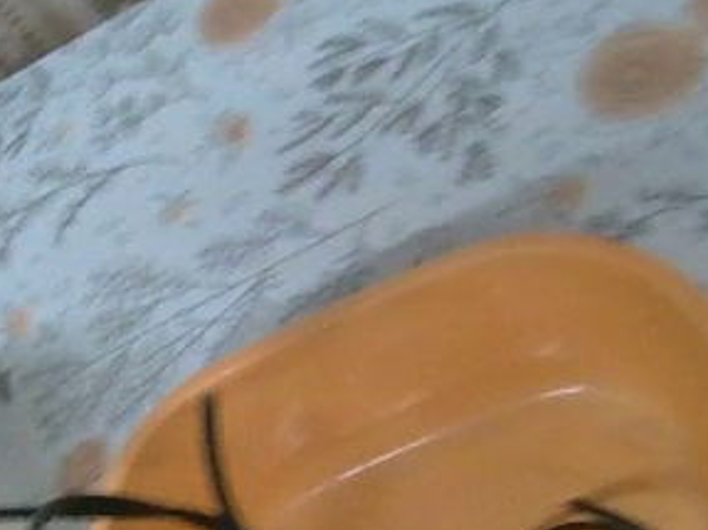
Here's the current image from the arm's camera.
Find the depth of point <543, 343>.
Point <543, 343> sits about 26.2 cm away.
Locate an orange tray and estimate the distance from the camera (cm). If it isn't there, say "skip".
<600, 417>, 26.9 cm
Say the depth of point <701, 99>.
It's about 31.9 cm away.
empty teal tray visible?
No
